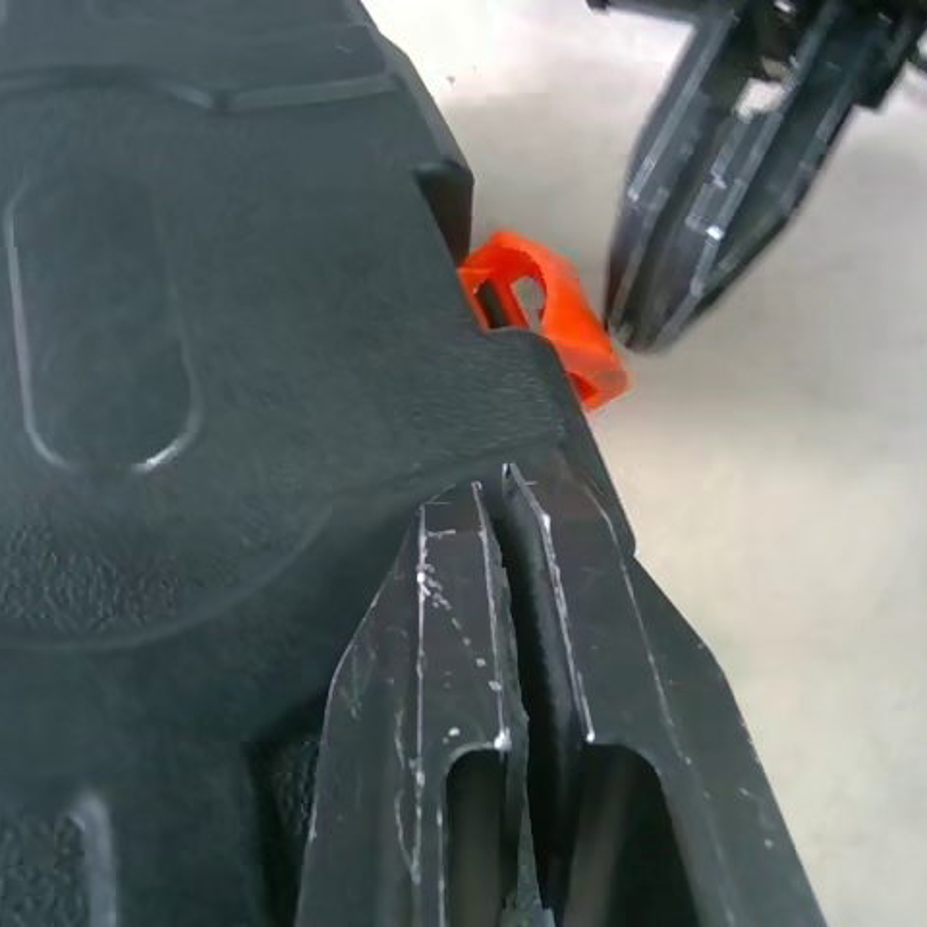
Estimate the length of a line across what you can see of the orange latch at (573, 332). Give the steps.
Real span ≈ 3.8 cm
Opposite edges: (474, 252), (629, 377)
Span in pixels = √((629 − 474)² + (377 − 252)²) = 199 px
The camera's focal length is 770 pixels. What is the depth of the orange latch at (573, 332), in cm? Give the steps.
Depth = focal length × real span / span in pixels = 770 × 3.8 / 199 = 14.7 cm
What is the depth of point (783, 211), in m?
0.138
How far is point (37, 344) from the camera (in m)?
0.106
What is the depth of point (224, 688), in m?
0.082
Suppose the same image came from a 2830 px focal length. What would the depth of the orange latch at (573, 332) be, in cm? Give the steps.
Depth = focal length × real span / span in pixels = 2830 × 3.8 / 199 = 54.0 cm
